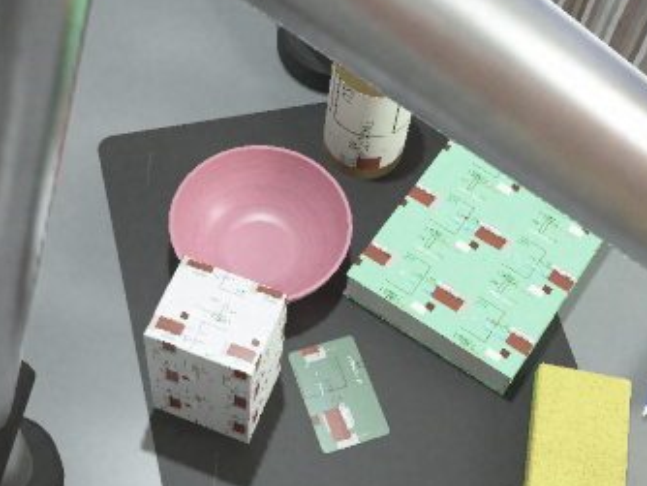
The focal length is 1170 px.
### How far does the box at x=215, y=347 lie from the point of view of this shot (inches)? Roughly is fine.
30 in

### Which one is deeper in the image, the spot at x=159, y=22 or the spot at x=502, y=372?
The spot at x=159, y=22

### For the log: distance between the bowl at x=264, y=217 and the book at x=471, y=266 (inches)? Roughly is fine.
7 in

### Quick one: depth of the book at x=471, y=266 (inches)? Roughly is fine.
36 in

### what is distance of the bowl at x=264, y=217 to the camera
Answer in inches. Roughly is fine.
38 in

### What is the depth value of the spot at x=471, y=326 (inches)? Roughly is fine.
35 in

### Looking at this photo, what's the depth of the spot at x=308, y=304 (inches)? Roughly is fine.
37 in

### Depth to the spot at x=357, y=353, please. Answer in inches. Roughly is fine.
36 in

